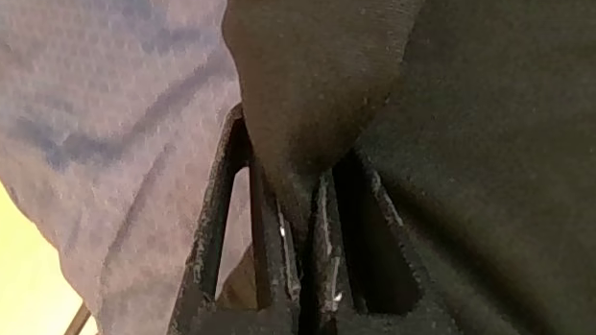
Camera-to-spot at pixel <21, 267> range? Use centimetres. -> approximately 121.3 cm
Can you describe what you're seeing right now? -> Black gripper fingers are pinching a fold of dark cloth, with a paler, bluish-grey textured fabric to the left and a bit of yellow at the left edge.
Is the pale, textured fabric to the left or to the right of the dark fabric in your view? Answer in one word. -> Left
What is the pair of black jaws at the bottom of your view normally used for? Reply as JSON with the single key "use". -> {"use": "gripping and holding objects"}
What's the camera's distance to the point at pixel <69, 58>? Use centimetres. -> approximately 29.1 cm
Please report how much more distance separates the camera from the spot at pixel <28, 269> than from the black shirt at pixel <578, 85>. Use centimetres. -> approximately 103.2 cm
